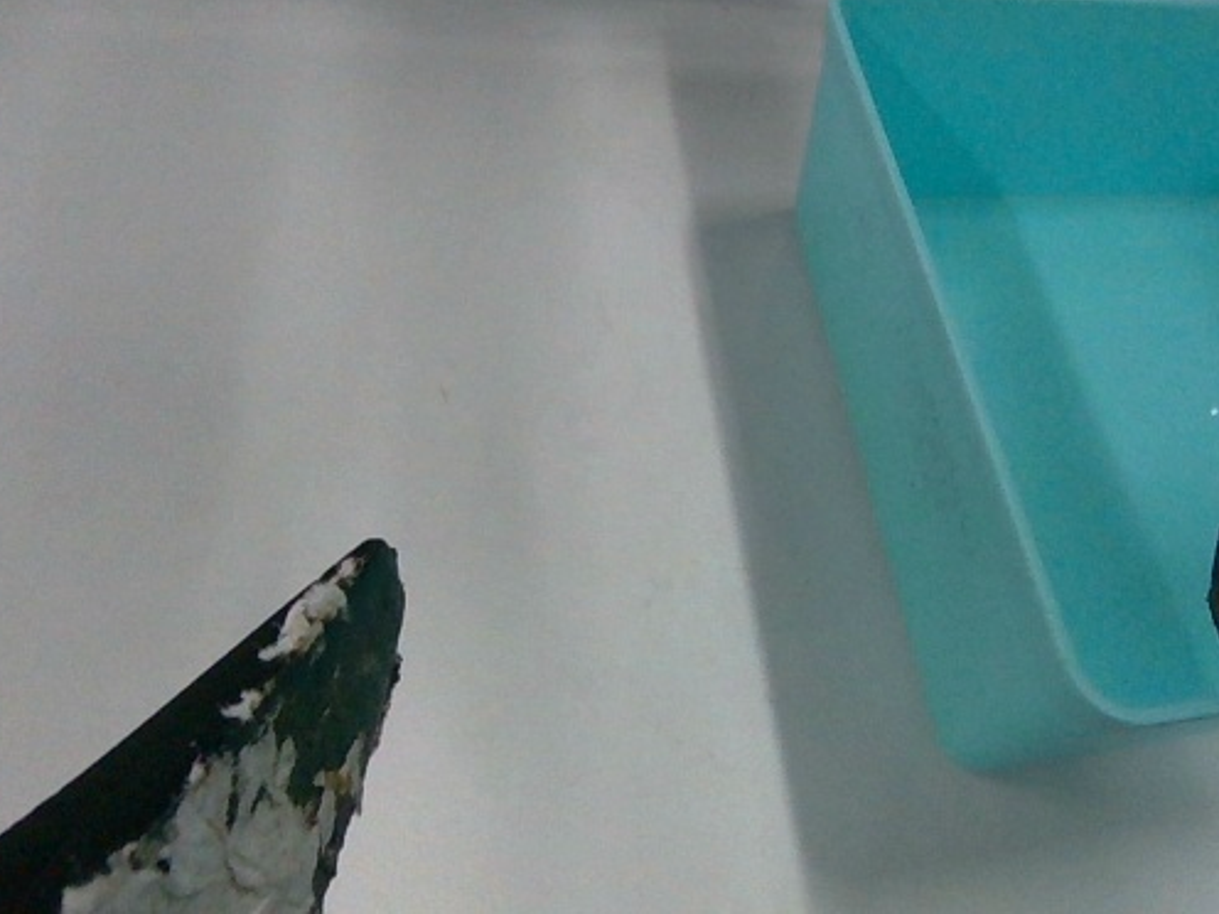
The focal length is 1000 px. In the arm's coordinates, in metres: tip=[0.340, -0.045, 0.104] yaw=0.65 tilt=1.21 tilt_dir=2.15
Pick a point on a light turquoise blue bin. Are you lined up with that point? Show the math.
Light turquoise blue bin: pixel (1148, 251)
Where the gripper would land if lowered straight down: (649, 905)
Error right in the picture: about 0.205 m
Error up in the picture: about 0.248 m
Picture right, in the arm's axes = (cos(yaw), sin(yaw)) = (cos(0.65), sin(0.65)) = (0.796, 0.605)
Picture up, in the arm's axes = (-sin(yaw), cos(yaw)) = (-0.605, 0.796)
Move = error right * picture right + error up * picture up = 0.205 * (0.796, 0.605) + 0.248 * (-0.605, 0.796) = (0.013, 0.321) m
Goal = tip + move = (0.340, -0.045) + (0.013, 0.321) = (0.353, 0.276) m
Length of the move = sqrt(0.013^2 + 0.321^2) = 0.321 m
Lined up (within 0.02 m)? 0.321 >= 0.02, so no
